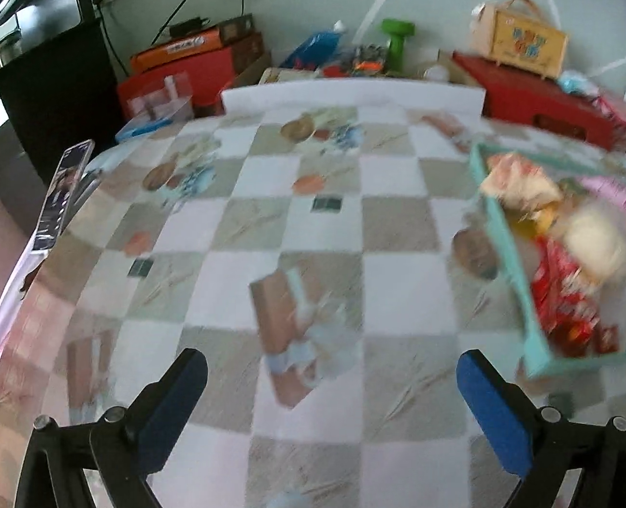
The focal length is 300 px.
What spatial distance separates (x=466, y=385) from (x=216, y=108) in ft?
2.020

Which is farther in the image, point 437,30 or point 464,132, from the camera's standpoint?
point 437,30

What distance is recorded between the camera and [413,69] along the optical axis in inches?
22.92

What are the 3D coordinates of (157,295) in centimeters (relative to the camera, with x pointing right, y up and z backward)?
(-12.4, -3.2, -21.2)

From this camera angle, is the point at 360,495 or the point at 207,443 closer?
the point at 360,495

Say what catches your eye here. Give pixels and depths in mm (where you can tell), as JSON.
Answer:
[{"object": "phone", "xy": [64, 191]}, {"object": "tray", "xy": [501, 220], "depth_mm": 193}, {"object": "bun", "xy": [595, 244]}]

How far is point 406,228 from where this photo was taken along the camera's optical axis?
9.08 inches

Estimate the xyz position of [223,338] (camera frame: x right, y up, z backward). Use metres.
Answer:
(-0.059, -0.055, -0.185)

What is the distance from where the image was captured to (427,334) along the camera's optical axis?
0.565 feet

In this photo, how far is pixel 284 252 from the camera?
0.744 ft

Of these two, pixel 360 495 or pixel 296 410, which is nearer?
pixel 360 495

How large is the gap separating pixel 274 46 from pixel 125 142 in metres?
0.419

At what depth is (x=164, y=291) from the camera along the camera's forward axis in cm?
21.4

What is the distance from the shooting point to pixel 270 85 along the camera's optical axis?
394mm

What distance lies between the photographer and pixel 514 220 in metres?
0.211

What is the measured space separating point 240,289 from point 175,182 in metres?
0.179

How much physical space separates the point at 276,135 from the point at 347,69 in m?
0.318

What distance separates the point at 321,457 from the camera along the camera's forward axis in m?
0.133
